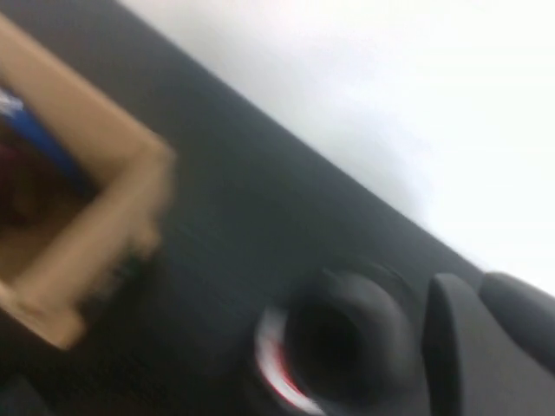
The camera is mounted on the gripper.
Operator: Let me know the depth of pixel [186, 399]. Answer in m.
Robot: 0.333 m
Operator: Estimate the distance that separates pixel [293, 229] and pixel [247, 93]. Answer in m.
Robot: 0.125 m
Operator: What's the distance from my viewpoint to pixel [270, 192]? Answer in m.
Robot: 0.406 m
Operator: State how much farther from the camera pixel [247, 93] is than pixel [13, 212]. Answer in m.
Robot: 0.087 m
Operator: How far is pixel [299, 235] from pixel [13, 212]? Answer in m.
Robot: 0.200 m
